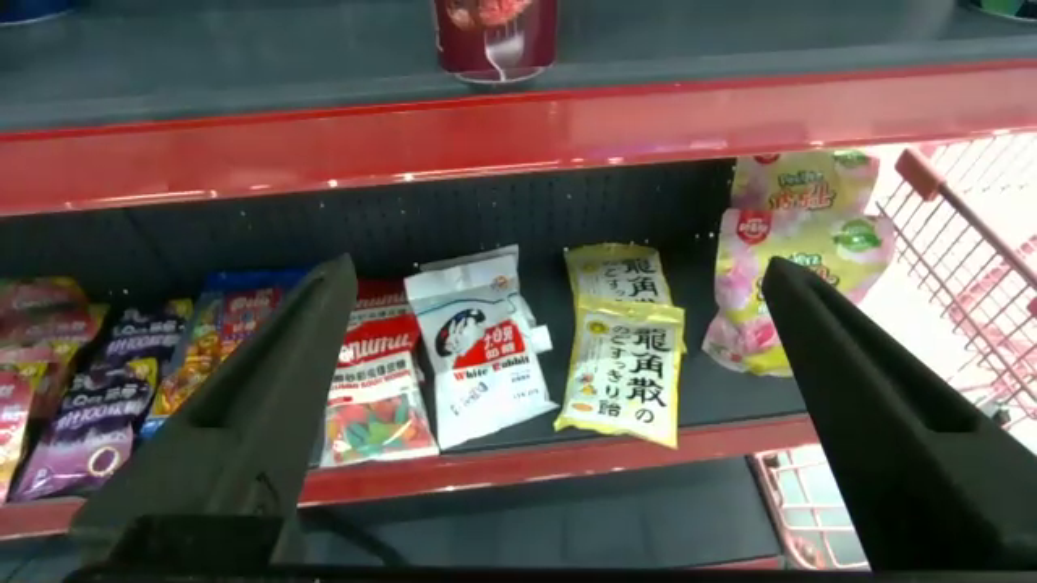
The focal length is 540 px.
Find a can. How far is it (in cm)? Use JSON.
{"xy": [495, 33], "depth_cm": 25.8}
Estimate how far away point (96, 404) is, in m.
0.626
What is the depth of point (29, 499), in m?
0.568
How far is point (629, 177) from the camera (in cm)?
69.7
